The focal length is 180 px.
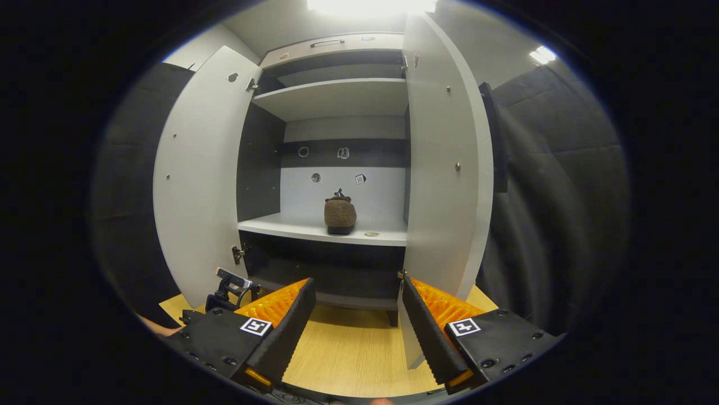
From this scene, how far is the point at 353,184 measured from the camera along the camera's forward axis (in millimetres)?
664

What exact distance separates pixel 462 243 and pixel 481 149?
89 millimetres

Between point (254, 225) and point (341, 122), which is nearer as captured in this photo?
point (254, 225)

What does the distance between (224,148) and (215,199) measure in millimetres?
156

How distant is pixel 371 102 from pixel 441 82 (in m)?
0.417

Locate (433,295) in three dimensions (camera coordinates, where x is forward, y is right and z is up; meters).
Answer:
(0.107, 0.053, -0.073)

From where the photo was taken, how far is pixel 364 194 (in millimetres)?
663

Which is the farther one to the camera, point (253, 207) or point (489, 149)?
point (253, 207)

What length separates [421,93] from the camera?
240 millimetres

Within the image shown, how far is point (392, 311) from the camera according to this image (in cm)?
41.9

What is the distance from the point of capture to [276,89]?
491 mm

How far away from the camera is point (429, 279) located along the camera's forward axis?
0.201m

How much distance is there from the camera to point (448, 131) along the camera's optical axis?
0.158m

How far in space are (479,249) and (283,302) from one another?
152 mm

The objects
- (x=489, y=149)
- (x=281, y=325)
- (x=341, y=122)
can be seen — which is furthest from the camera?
(x=341, y=122)

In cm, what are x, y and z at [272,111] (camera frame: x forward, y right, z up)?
(50.9, -32.3, 39.5)

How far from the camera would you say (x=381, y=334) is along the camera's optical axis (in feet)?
1.239

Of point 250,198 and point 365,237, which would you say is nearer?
point 365,237

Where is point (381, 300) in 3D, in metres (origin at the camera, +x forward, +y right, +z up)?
(0.406, 0.055, -0.276)

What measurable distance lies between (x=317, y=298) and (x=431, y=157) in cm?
44.2

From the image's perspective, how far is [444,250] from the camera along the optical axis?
0.170 metres

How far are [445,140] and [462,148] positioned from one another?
4.7 cm

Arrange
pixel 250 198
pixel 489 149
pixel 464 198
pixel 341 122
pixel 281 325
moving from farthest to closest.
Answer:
pixel 341 122, pixel 250 198, pixel 464 198, pixel 489 149, pixel 281 325
